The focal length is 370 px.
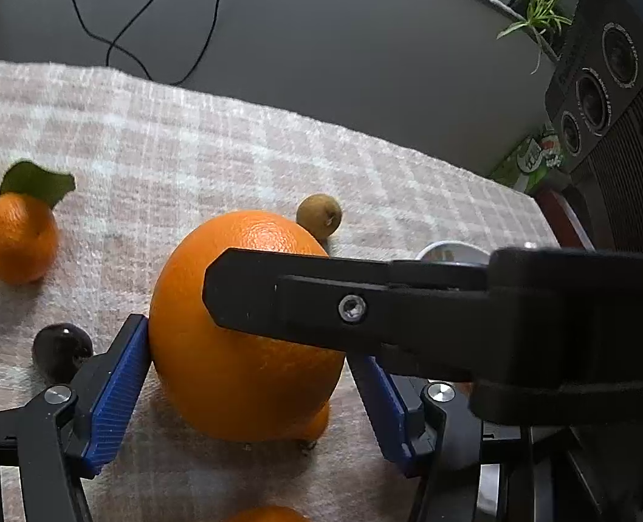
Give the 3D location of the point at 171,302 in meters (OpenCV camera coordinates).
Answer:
(-0.041, 0.012, 0.098)

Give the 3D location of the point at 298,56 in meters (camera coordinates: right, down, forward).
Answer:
(-0.026, -0.314, 0.517)

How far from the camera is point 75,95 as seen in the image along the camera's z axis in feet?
0.595

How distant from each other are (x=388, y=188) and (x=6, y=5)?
1.753ft

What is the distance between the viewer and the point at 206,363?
0.092m

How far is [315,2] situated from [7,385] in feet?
1.818

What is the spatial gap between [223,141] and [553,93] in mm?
195

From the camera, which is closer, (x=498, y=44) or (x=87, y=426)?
(x=87, y=426)

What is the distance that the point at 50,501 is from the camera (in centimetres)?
4.1

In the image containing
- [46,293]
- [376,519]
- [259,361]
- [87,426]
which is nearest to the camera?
[87,426]

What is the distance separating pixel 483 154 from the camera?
874 mm

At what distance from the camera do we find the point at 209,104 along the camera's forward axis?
0.800 ft

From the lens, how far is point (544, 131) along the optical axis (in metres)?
0.812

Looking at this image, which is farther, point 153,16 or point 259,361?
point 153,16

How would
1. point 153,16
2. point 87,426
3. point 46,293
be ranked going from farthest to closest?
point 153,16
point 46,293
point 87,426

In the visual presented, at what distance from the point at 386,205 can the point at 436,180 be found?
0.103 meters

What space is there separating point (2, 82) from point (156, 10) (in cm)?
30.9

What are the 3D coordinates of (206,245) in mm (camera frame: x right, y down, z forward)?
(-33, -4, 105)

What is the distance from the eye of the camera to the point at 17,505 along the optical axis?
0.077 meters

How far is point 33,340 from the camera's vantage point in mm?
114

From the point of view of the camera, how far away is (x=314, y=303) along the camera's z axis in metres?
0.071

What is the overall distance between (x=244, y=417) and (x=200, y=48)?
0.528 metres

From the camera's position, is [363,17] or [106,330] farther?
[363,17]
